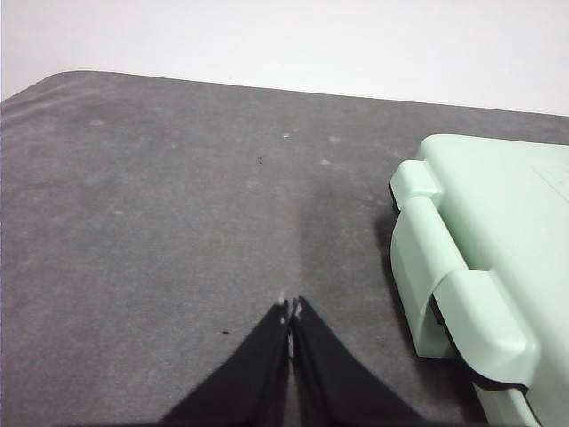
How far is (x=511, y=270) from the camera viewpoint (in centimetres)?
19.6

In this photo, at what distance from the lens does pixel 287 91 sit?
0.68m

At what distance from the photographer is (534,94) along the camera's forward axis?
69.4 cm

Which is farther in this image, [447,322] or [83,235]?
[83,235]

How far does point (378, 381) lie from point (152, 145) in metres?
0.43

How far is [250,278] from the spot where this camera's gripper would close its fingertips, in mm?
175

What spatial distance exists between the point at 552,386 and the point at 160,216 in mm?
293

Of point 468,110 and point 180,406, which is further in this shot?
point 468,110

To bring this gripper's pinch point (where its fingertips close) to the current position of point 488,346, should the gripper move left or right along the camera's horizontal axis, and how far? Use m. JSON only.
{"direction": "right", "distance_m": 0.082}

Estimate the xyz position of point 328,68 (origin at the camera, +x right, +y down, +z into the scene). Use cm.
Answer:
(6.1, -24.0, 66.5)

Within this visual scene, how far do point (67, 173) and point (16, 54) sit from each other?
0.40 metres

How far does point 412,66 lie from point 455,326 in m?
0.57

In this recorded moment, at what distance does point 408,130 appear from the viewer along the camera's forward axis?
1.892 ft

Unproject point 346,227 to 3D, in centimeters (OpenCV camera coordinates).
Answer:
(4.9, 1.2, 36.1)

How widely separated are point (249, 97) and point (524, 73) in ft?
1.50

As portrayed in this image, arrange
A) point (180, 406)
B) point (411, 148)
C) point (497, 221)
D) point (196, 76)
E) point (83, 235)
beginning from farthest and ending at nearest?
1. point (196, 76)
2. point (411, 148)
3. point (83, 235)
4. point (497, 221)
5. point (180, 406)

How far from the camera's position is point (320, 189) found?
412 mm

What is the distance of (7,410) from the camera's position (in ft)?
0.65

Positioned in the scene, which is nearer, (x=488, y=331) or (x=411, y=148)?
(x=488, y=331)

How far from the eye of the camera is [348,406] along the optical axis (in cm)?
6.9

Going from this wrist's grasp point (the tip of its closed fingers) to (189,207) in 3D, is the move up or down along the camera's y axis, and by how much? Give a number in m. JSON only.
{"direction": "up", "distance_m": 0.035}

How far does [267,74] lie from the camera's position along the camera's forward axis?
669 mm

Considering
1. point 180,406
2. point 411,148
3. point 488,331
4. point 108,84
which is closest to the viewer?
point 180,406

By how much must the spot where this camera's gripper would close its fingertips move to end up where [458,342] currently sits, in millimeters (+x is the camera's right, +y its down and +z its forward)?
(75, 29, 63)

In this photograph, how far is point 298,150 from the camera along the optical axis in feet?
1.59

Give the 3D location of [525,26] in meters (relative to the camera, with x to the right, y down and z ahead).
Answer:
(0.364, -0.291, 0.627)

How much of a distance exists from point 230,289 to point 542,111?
27.05 inches
